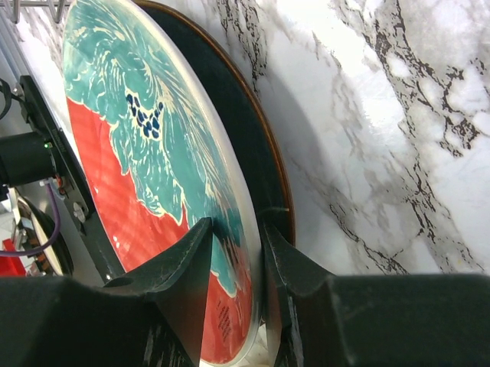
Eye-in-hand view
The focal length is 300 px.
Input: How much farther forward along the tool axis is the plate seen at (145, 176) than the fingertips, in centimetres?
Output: 5.6 centimetres
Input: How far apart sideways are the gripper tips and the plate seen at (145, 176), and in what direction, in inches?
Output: left 2.5 inches
